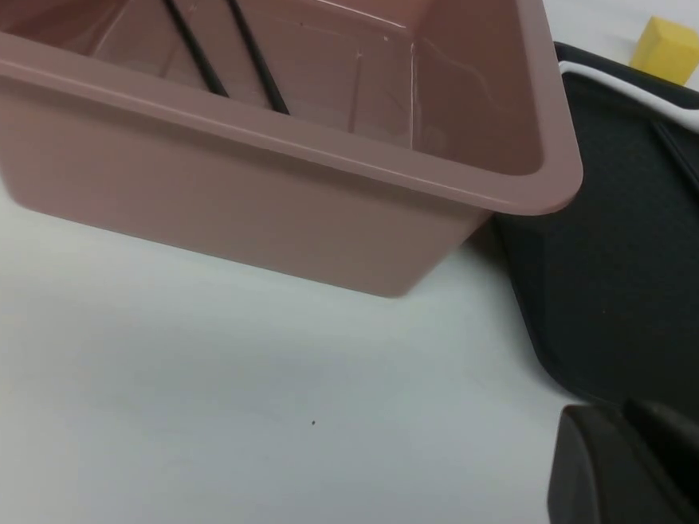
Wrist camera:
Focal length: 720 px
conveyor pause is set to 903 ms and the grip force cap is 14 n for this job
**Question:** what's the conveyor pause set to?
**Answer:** the conveyor pause is set to 903 ms.

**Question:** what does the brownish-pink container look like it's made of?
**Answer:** it looks like it's made of smooth plastic.

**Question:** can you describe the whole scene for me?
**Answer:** a brownish-pink open bin with a couple of thin black sticks in it sits on a plain white surface. to its right is a flat black tray or mat with something white and something yellow near the top corner. part of a dark gripper pokes in at the bottom right.

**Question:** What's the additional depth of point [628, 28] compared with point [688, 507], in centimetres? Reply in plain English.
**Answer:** Subtracting the depth of point [688, 507] from that of point [628, 28] gives 50.0 cm.

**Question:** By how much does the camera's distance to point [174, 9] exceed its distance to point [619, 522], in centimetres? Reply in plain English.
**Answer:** From the camera, point [174, 9] is more distant than point [619, 522] by 31.3 cm.

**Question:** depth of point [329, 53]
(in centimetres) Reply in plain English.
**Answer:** The camera sees point [329, 53] at a depth of 42.1 cm.

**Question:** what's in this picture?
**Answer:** it's a close view of a white tabletop with a brownish-pink bin, a black tray-like item beside it, and a bit of a dark gripper in the corner.

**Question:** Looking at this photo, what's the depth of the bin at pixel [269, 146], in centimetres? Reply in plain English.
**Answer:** The distance between the lens and the bin at pixel [269, 146] is 20.5 cm.

